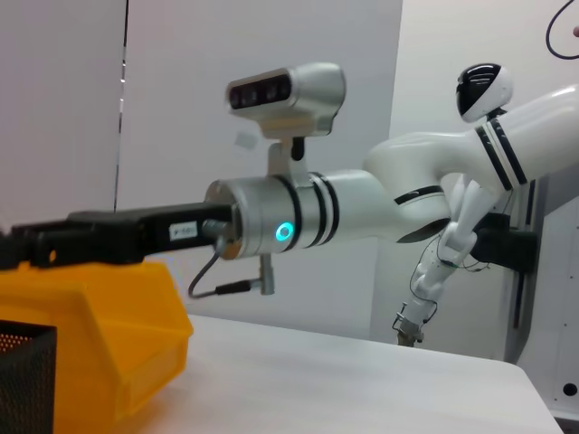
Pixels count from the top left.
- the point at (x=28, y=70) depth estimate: 63.8 centimetres
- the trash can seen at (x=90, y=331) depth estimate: 39.0 centimetres
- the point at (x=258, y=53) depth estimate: 78.5 centimetres
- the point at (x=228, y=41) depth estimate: 79.1 centimetres
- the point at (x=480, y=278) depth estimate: 239.9 centimetres
